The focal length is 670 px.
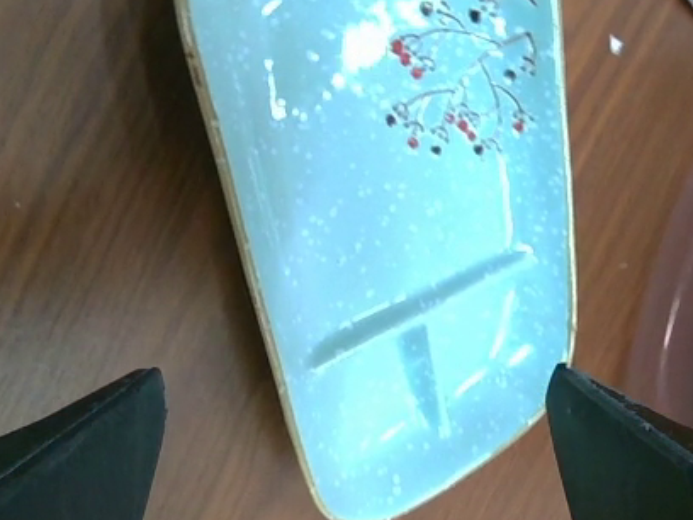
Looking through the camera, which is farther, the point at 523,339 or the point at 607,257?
the point at 607,257

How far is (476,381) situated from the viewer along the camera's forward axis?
27.7 centimetres

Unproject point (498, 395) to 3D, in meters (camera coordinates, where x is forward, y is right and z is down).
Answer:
(0.279, 0.064, 0.057)

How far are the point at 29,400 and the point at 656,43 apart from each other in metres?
0.300

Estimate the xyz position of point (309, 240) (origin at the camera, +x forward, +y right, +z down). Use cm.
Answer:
(22.6, -1.2, -0.6)

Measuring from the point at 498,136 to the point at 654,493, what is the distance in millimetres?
182

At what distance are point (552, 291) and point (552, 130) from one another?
0.222 feet

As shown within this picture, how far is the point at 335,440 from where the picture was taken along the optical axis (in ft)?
0.799

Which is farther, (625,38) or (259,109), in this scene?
(625,38)

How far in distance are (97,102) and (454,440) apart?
18.2 centimetres

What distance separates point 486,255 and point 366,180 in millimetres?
67

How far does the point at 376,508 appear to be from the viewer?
0.249 meters

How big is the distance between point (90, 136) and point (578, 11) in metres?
0.202

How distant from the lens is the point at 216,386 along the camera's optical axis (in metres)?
0.229

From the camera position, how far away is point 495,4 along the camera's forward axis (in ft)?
0.768

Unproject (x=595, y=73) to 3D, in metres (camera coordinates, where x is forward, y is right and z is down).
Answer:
(0.294, 0.109, -0.081)

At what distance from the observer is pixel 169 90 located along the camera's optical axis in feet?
0.652

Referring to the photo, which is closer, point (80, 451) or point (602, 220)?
point (80, 451)

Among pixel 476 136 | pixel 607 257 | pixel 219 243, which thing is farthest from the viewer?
pixel 607 257

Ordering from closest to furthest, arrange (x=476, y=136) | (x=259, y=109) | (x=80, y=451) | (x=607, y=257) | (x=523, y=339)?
(x=80, y=451) → (x=259, y=109) → (x=476, y=136) → (x=523, y=339) → (x=607, y=257)

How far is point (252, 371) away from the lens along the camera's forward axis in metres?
0.235

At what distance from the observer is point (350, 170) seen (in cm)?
22.8

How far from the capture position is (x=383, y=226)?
241 millimetres
